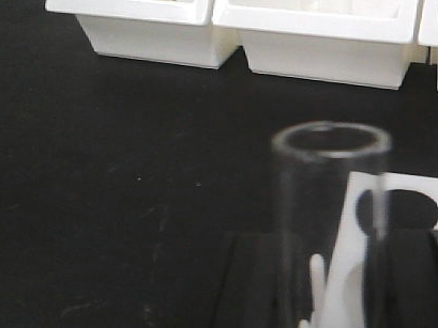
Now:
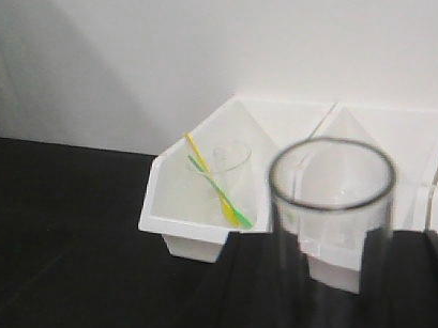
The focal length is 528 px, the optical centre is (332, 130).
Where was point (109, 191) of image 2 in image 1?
[29, 1]
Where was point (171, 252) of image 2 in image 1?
[95, 49]
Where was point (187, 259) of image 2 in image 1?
[114, 57]
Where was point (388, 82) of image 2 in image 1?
out of view
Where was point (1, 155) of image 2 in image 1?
out of view
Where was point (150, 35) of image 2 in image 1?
out of view
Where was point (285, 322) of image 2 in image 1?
on the gripper
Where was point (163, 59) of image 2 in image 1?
out of view
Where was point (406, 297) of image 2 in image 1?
on the gripper
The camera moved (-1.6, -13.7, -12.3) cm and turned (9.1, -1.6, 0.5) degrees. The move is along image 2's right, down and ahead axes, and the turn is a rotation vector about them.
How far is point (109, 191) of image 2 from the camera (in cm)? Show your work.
Match in image 1: (29, 1)
Lens distortion: small
With the camera's turn undone = (29, 1) rotated by (-9.1, 1.6, -0.5) degrees = (55, 91)
Shift in y = 91 − 191 = -100 px
Pixels from centre = 91 − 130 = -39 px
Depth = (focal length × move down − pixels from centre × move ahead) ÷ shift = (528 × (-13.7) − (-39) × (-12.3)) ÷ (-100) = (-7233.6 − 479.7) ÷ (-100) = -7713.3 ÷ (-100) = 77.1 cm
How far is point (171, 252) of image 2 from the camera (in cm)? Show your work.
Match in image 1: (95, 49)
Lens distortion: small
With the camera's turn undone = (95, 49) rotated by (-9.1, 1.6, -0.5) degrees = (115, 136)
Shift in y = 136 − 252 = -116 px
Pixels from centre = 136 − 130 = 6 px
Depth = (focal length × move down − pixels from centre × move ahead) ÷ shift = (528 × (-13.7) − 6 × (-12.3)) ÷ (-116) = (-7233.6 − (-73.8)) ÷ (-116) = -7159.8 ÷ (-116) = 61.7 cm
